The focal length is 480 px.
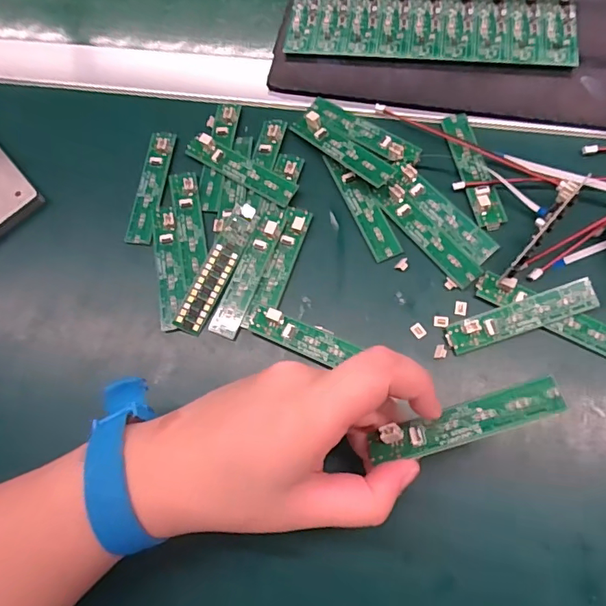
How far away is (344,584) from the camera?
0.23 metres

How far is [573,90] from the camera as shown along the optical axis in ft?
1.02

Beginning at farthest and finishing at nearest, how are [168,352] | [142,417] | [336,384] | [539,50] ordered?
[539,50], [168,352], [142,417], [336,384]

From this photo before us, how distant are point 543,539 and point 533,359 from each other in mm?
91

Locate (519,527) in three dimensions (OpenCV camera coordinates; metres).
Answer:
(0.109, 0.113, 0.239)

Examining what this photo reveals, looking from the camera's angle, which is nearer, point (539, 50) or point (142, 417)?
point (142, 417)

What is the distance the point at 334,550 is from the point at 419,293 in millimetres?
146

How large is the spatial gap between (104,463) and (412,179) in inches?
9.20

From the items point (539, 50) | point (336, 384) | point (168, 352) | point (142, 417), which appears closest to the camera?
point (336, 384)

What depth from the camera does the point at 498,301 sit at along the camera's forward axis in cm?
27.3

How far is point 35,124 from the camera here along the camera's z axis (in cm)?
33.2

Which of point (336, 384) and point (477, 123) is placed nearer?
point (336, 384)

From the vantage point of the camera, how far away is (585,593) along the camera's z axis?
0.23 metres

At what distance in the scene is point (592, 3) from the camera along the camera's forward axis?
1.069 feet

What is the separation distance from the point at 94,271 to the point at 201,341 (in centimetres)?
8.5

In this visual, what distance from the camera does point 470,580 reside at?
23.1cm

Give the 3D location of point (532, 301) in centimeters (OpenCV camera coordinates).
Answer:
(13.0, -0.1, 26.8)

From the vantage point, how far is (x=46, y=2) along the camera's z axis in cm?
37.9

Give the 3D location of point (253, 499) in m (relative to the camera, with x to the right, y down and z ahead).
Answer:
(-0.019, 0.074, 0.179)

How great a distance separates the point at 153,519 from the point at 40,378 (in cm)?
14.7

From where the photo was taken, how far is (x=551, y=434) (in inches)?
9.92

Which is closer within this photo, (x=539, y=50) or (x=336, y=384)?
(x=336, y=384)

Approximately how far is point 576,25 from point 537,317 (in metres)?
0.21
